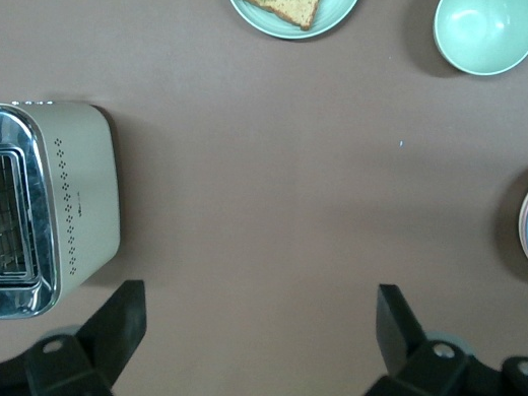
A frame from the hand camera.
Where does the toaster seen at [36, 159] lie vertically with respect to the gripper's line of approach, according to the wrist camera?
0.035 m up.
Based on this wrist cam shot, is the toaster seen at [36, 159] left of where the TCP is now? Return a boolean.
True
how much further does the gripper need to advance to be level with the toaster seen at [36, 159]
0.267 m more.
